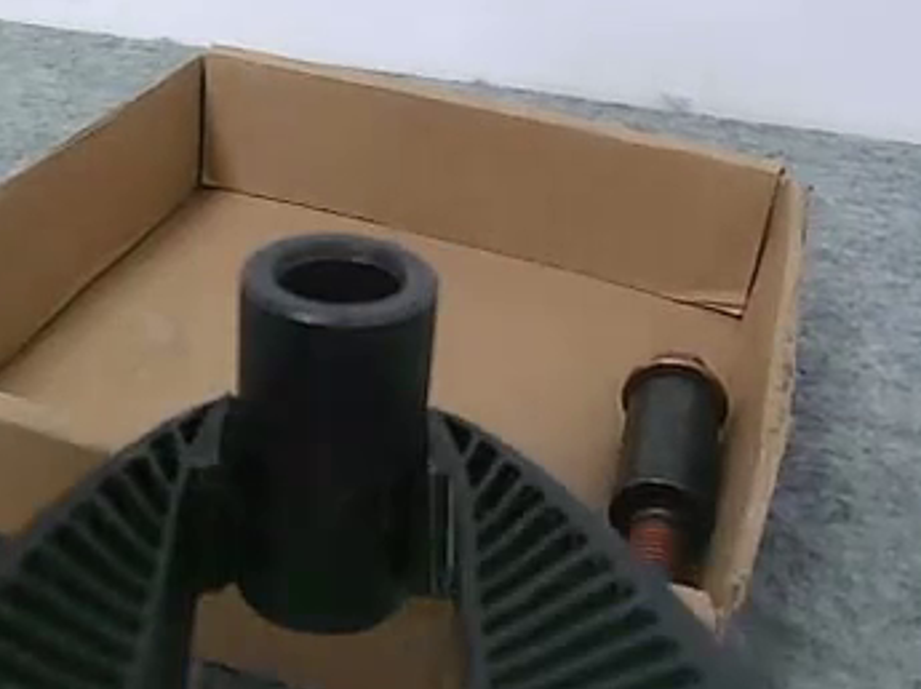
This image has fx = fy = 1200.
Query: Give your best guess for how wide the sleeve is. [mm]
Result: Approximately 19mm.
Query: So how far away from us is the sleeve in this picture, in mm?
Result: Maybe 107mm.
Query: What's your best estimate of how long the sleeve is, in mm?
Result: Looks like 38mm.
